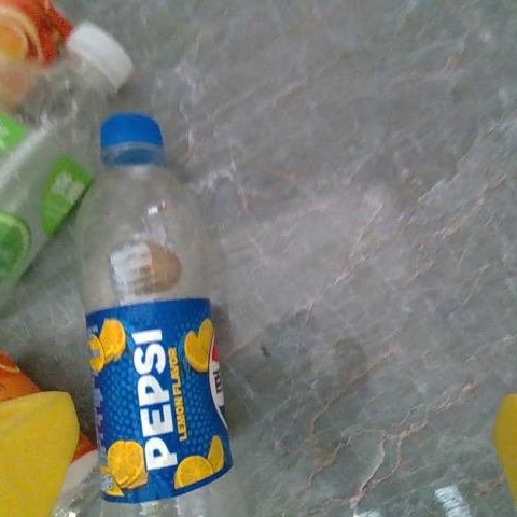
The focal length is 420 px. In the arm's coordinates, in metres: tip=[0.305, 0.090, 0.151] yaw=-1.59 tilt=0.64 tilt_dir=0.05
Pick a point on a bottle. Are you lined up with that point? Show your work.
Bottle: at (142, 241)
Where the gripper would land if lowered straight down: (297, 366)
Offset right in the image ≈ -0.070 m
Offset up in the image ≈ 0.059 m
Image right, in the arm's axes = (cos(yaw), sin(yaw)) = (cos(-1.59), sin(-1.59)) = (-0.019, -1.000)
Image up, in the arm's axes = (-sin(yaw), cos(yaw)) = (1.000, -0.019)
Move = offset right × image right + offset up × image up = -0.070 × (-0.019, -1.000) + 0.059 × (1.000, -0.019) = (0.060, 0.069) m
New position = tip + move = (0.305, 0.090) + (0.060, 0.069) = (0.365, 0.159) m
Distance to move = √(0.060² + 0.069²) = 0.091 m
Lined up (within 0.02 m)? 0.091 ≥ 0.02, so no
